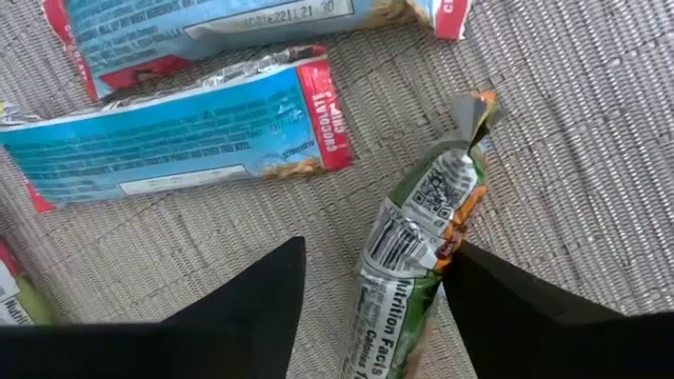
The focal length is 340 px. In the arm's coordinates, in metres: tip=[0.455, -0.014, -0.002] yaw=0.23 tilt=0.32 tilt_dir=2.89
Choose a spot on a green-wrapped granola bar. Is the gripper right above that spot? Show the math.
Green-wrapped granola bar: at (416, 267)
Where the gripper would land: (375, 248)
Offset right in the picture: about 0.014 m
Offset up in the picture: about 0.005 m (measured parallel to the ground, though from here the point appears below the landing spot)
Picture right, in the arm's axes = (cos(yaw), sin(yaw)) = (cos(0.23), sin(0.23)) = (0.974, 0.228)
Picture up, in the arm's axes = (-sin(yaw), cos(yaw)) = (-0.228, 0.974)
Move = offset right * picture right + offset up * picture up = 0.014 * (0.974, 0.228) + 0.005 * (-0.228, 0.974) = (0.012, 0.008) m
Target = tip + move = (0.455, -0.014) + (0.012, 0.008) = (0.467, -0.006) m
Length of the move = sqrt(0.012^2 + 0.008^2) = 0.014 m
Lined up (within 0.02 m)? 0.014 < 0.02, so yes
